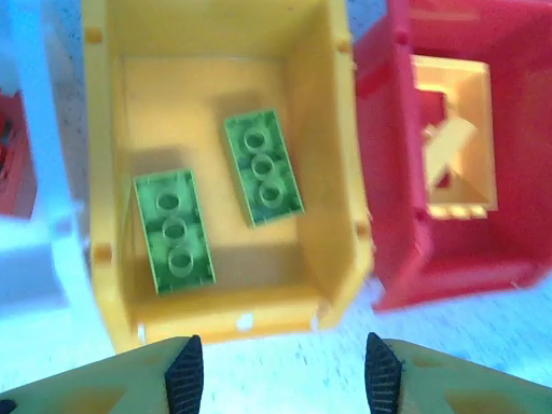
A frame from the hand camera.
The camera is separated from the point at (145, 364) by 7.5 cm.
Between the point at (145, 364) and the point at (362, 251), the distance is 13.6 cm.
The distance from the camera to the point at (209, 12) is 20.4 cm.
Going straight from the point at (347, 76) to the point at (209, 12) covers 7.4 cm.
